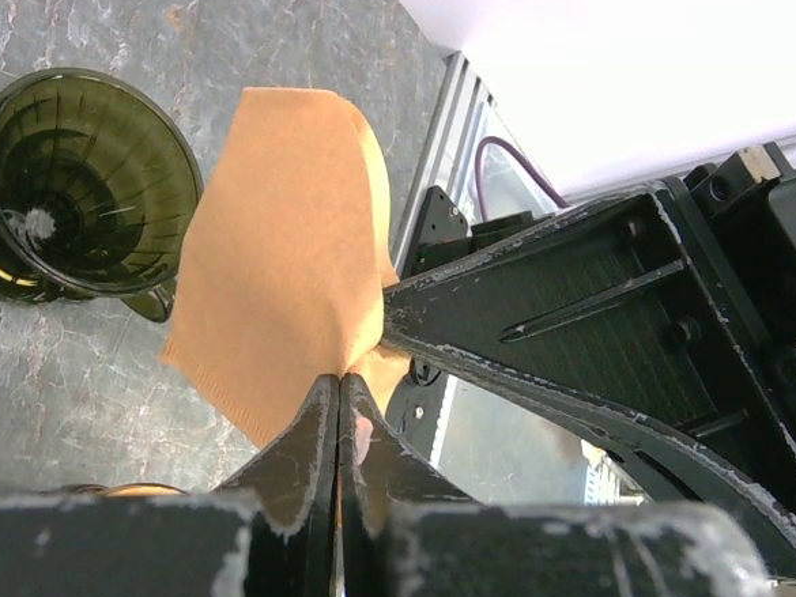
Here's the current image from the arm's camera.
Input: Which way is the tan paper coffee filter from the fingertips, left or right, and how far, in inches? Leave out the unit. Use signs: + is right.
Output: -0.5
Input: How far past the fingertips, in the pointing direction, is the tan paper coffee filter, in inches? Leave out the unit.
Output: 0.9
